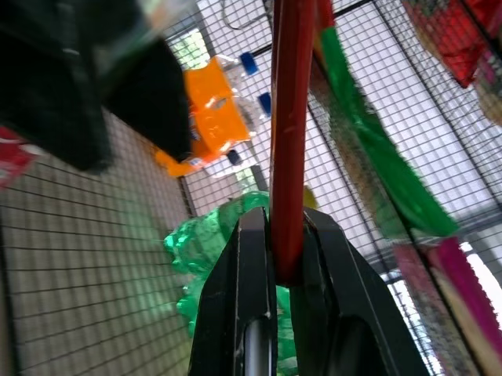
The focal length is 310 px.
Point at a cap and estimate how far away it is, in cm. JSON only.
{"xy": [248, 62], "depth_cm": 39.4}
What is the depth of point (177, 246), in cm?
32.0
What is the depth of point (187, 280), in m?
0.324
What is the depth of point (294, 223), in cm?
7.3
